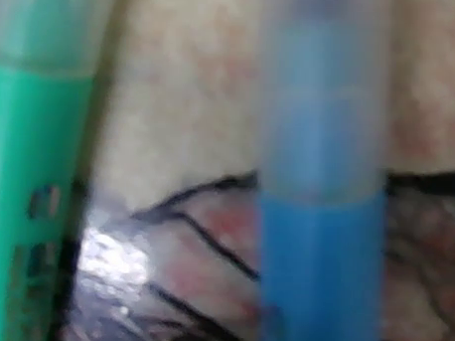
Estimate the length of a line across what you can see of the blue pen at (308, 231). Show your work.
Real size ≈ 1.4 cm
Edges: (261, 231), (383, 232)
Apparent size = √((383 - 261)² + (232 - 231)²) = 122 px
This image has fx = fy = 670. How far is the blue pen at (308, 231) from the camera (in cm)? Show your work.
Distance from the camera = focal length · real size / apparent size = 670 · 1.4 / 122 = 7.7 cm
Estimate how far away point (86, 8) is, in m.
0.073
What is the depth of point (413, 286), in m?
0.088
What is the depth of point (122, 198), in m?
0.086
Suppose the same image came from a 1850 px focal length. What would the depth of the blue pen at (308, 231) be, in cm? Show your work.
Distance from the camera = focal length · real size / apparent size = 1850 · 1.4 / 122 = 21.2 cm
